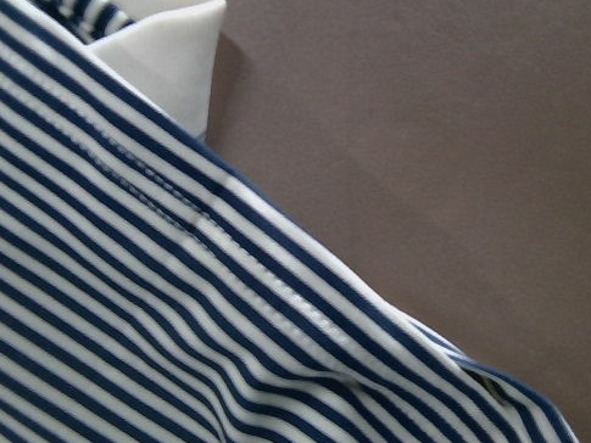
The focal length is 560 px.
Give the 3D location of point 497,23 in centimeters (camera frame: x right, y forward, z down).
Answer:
(5.8, 16.3, -5.7)

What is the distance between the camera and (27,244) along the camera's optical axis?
152mm

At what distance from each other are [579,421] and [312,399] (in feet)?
0.241

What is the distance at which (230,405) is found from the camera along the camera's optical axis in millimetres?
147

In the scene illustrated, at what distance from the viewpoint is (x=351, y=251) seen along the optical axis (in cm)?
15.6

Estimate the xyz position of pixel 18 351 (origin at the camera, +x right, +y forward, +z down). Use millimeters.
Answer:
(-74, 151, 35)

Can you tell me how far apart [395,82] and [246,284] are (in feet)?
0.233

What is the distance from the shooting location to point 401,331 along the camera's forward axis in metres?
0.139

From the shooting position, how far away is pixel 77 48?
15.0 centimetres

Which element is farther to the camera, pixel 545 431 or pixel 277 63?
pixel 277 63

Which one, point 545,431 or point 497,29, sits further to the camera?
point 497,29

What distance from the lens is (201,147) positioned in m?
0.148

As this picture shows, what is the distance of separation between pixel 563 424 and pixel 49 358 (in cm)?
13.5

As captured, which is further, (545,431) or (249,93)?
(249,93)

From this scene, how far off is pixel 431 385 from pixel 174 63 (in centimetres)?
10.9

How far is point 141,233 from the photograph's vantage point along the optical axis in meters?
0.149

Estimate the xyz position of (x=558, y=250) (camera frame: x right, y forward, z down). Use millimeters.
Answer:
(73, 156, 8)

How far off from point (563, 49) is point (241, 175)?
99 mm

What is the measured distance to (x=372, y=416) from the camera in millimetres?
145

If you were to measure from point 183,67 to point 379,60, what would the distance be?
5.5 centimetres

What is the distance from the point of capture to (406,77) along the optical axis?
0.528ft
